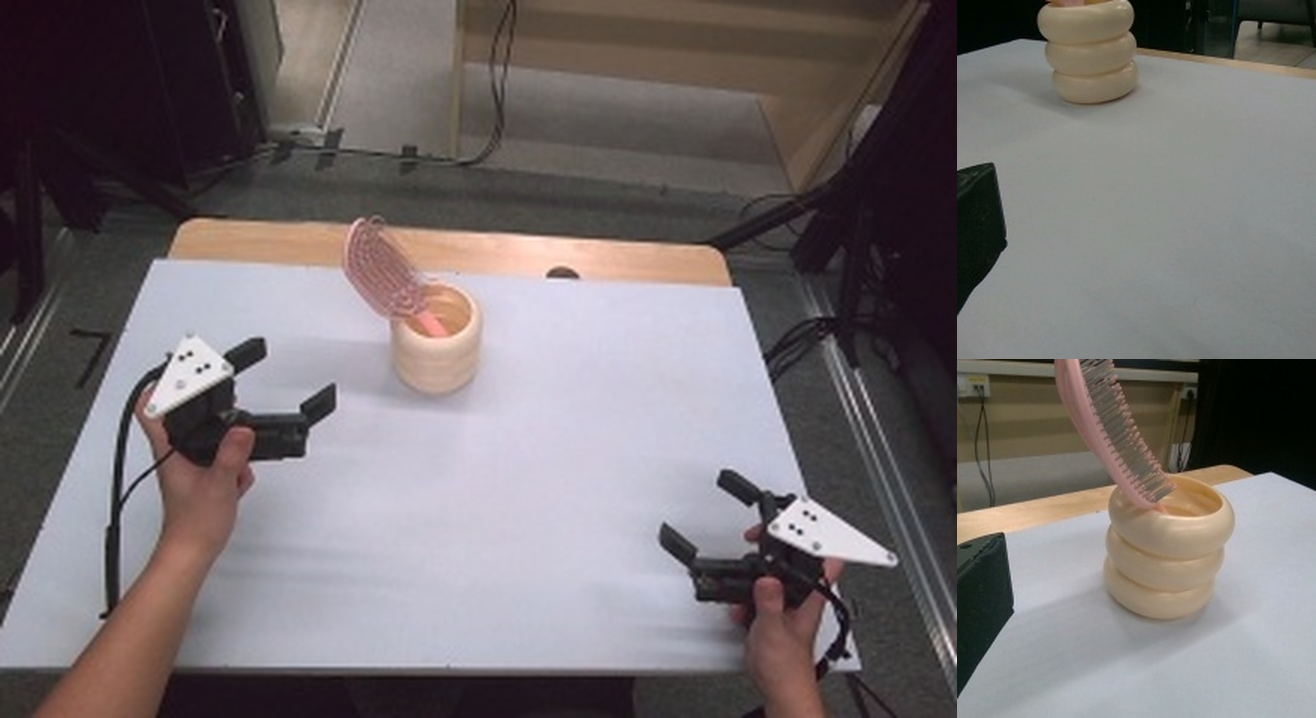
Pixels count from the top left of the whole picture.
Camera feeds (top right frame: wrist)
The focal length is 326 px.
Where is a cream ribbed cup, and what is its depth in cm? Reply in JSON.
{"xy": [1090, 50], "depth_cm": 33.1}
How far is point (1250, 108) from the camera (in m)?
0.33
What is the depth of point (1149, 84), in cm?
41.1
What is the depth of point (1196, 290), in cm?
16.1
